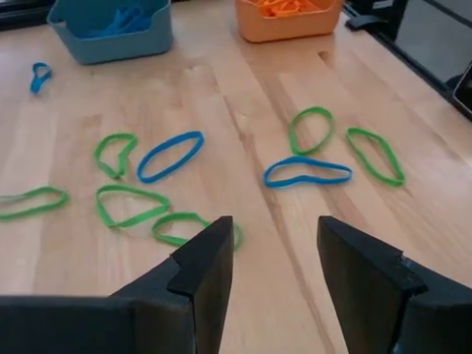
| fingertips → the orange basket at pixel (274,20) | 383 millimetres |
